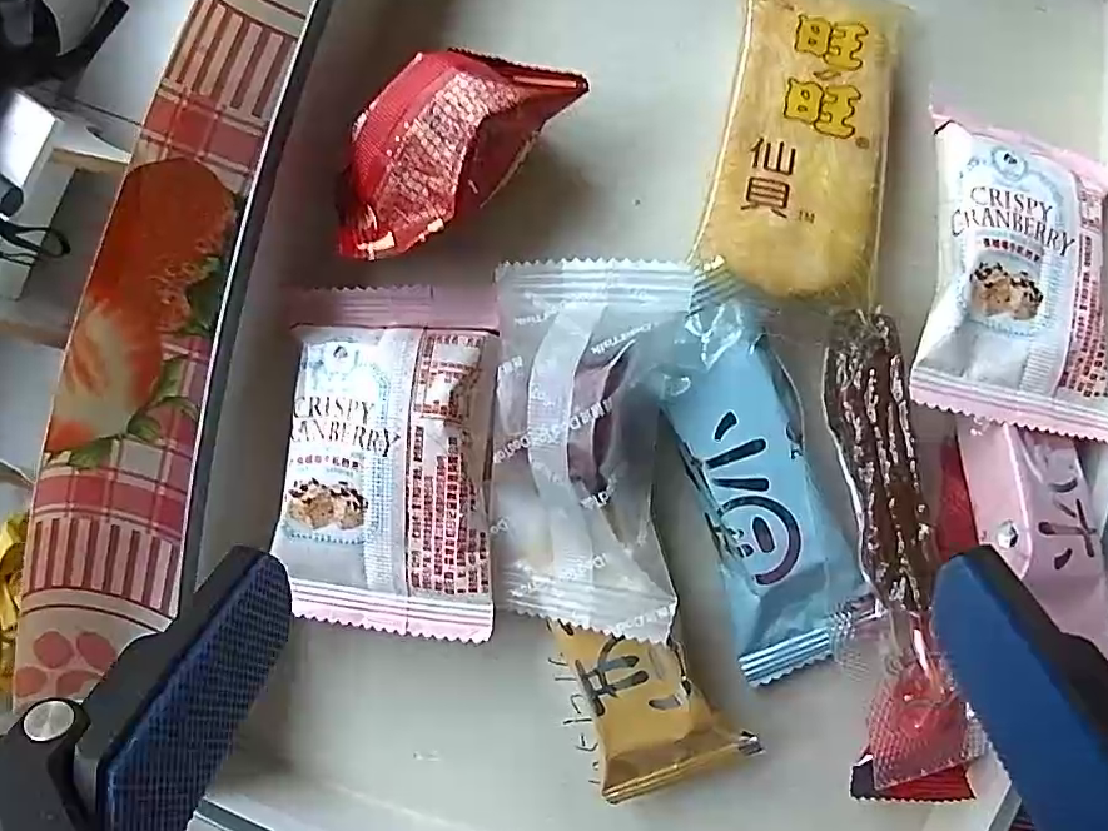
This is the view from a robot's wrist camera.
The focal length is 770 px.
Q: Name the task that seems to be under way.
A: Picking up wrapped snacks
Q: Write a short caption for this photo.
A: Assorted snacks below a gripper
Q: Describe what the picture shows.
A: Two blue gripper fingers reach over a pale surface scattered with individually wrapped snacks in various colours, with a strip of floral and checked pattern along the left.
Q: distance from camera to the red packet at <442, 149>? (Unit: centimeters)
A: approximately 15.5 cm
